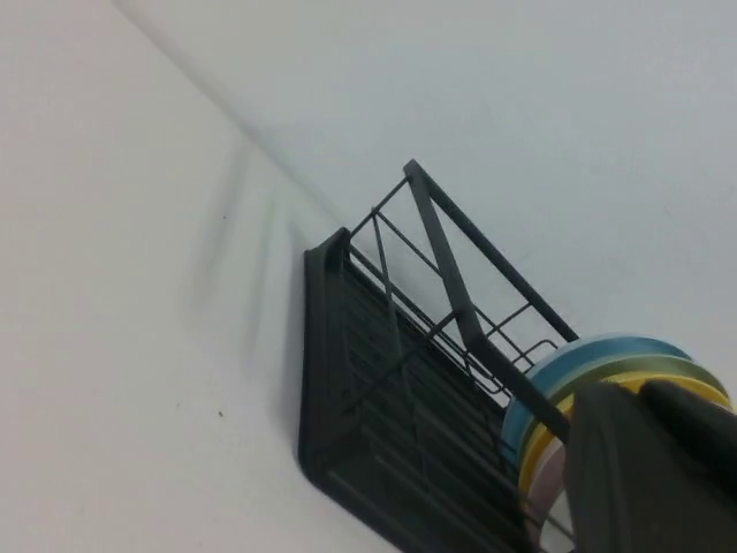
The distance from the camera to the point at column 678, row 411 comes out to 102 mm.
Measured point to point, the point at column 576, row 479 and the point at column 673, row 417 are 21 mm apart.
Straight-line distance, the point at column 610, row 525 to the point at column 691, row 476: 12 mm.
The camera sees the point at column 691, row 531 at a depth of 76 mm.
